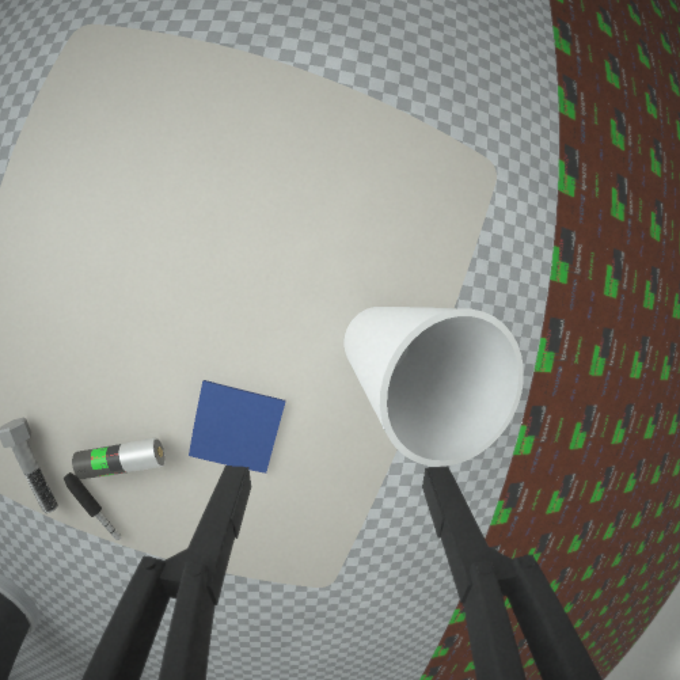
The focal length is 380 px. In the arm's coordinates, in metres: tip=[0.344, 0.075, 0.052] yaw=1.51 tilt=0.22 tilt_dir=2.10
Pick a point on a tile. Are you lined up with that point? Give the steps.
Tile: pixel (235, 426)
Spot straight below the gripper: (303, 390)
Offset right in the picture ≈ -0.049 m
Offset up in the picture ≈ -0.023 m
Picture right, in the arm's axes = (cos(yaw), sin(yaw)) = (cos(1.51), sin(1.51)) = (0.061, 0.998)
Picture up, in the arm's axes = (-sin(yaw), cos(yaw)) = (-0.998, 0.061)
Move = offset right · picture right + offset up · picture up = -0.049 · (0.061, 0.998) + (-0.023) · (-0.998, 0.061) = (0.020, -0.050) m
Target = tip + move = (0.344, 0.075) + (0.020, -0.050) = (0.364, 0.025) m
Length of the move = √(0.020² + (-0.050)²) = 0.054 m
Lined up (within 0.02 m)? 0.054 ≥ 0.02, so no
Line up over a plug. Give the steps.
Plug: pixel (88, 502)
Spot straight below the gripper: (303, 390)
Offset right in the picture ≈ -0.174 m
Offset up in the picture ≈ -0.085 m
Picture right, in the arm's axes = (cos(yaw), sin(yaw)) = (cos(1.51), sin(1.51)) = (0.061, 0.998)
Picture up, in the arm's axes = (-sin(yaw), cos(yaw)) = (-0.998, 0.061)
Move = offset right · picture right + offset up · picture up = -0.174 · (0.061, 0.998) + (-0.085) · (-0.998, 0.061) = (0.074, -0.179) m
Target = tip + move = (0.344, 0.075) + (0.074, -0.179) = (0.418, -0.104) m
Length of the move = √(0.074² + (-0.179)²) = 0.194 m
Lined up to begin with (within 0.02 m)? 0.194 ≥ 0.02, so no
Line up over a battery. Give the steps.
Battery: pixel (118, 459)
Spot straight below the gripper: (303, 390)
Offset right in the picture ≈ -0.133 m
Offset up in the picture ≈ -0.039 m
Picture right, in the arm's axes = (cos(yaw), sin(yaw)) = (cos(1.51), sin(1.51)) = (0.061, 0.998)
Picture up, in the arm's axes = (-sin(yaw), cos(yaw)) = (-0.998, 0.061)
Move = offset right · picture right + offset up · picture up = -0.133 · (0.061, 0.998) + (-0.039) · (-0.998, 0.061) = (0.031, -0.135) m
Target = tip + move = (0.344, 0.075) + (0.031, -0.135) = (0.375, -0.060) m
Length of the move = √(0.031² + (-0.135)²) = 0.139 m
Lined up to begin with (within 0.02 m)? 0.139 ≥ 0.02, so no
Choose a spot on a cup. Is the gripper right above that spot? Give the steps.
Cup: pixel (437, 378)
Spot straight below the gripper: (303, 390)
Offset right in the picture ≈ 0.075 m
Offset up in the picture ≈ 0.021 m
Picture right, in the arm's axes = (cos(yaw), sin(yaw)) = (cos(1.51), sin(1.51)) = (0.061, 0.998)
Picture up, in the arm's axes = (-sin(yaw), cos(yaw)) = (-0.998, 0.061)
Move = offset right · picture right + offset up · picture up = 0.075 · (0.061, 0.998) + 0.021 · (-0.998, 0.061) = (-0.016, 0.076) m
Target = tip + move = (0.344, 0.075) + (-0.016, 0.076) = (0.328, 0.151) m
Length of the move = √((-0.016)² + 0.076²) = 0.078 m
Lined up (within 0.02 m)? 0.078 ≥ 0.02, so no
